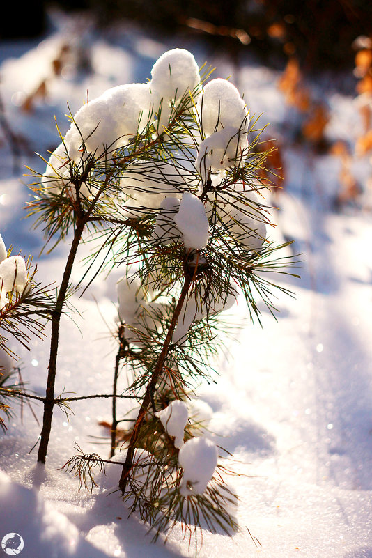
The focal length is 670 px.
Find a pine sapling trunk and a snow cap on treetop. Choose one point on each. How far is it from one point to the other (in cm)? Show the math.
Pine sapling trunk: at (54, 343), depth ≈ 68.4 cm
Snow cap on treetop: at (109, 120), depth ≈ 62.7 cm
Offset across the image ≈ 22.4 cm
Depth offset = 68.4 − 62.7 = 5.7 cm
Total distance = √(offset across the image² + depth offset²) = √(22.4² + 5.7²) = 23.1 cm
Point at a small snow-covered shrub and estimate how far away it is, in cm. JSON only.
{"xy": [167, 265], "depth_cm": 69.6}
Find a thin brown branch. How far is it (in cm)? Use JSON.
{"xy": [152, 384], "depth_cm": 66.0}
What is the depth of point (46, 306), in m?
0.65
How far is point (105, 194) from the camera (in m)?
0.65
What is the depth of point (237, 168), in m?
0.62
